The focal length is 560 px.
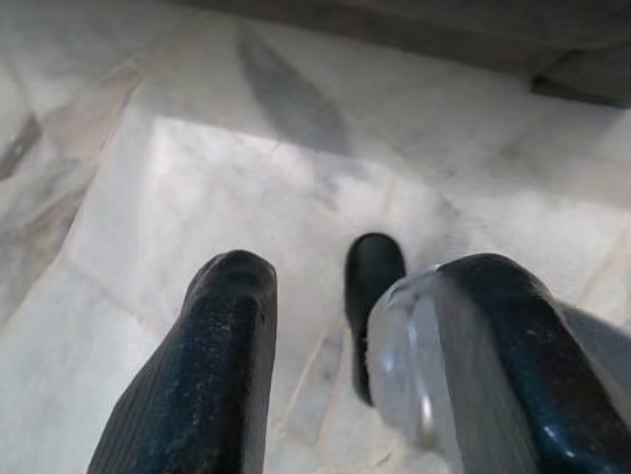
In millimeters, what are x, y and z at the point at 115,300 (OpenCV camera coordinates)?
(-232, 73, 644)

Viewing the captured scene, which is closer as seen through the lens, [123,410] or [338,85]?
[123,410]

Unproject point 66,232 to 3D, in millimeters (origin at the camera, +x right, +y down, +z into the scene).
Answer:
(-287, -6, 638)

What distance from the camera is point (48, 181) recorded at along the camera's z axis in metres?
0.638

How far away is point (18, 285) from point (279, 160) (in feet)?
1.109

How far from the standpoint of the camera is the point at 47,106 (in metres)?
0.643

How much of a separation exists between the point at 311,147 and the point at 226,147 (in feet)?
0.319

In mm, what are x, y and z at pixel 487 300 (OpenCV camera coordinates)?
(24, 9, 77)

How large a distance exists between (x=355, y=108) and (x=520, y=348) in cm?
59.4

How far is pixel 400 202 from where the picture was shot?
2.087ft

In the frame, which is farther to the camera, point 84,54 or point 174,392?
point 84,54

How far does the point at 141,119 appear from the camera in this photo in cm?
63.9

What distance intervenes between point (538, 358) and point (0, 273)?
0.701m

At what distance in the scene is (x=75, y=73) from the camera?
2.115ft

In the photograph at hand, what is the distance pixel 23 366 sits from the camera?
2.115 ft

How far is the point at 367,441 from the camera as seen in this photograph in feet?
2.077

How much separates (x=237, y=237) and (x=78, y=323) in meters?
0.212

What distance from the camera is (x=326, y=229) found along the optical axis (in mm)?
635

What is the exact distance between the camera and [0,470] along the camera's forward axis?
0.644 m

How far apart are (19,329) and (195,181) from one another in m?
0.269
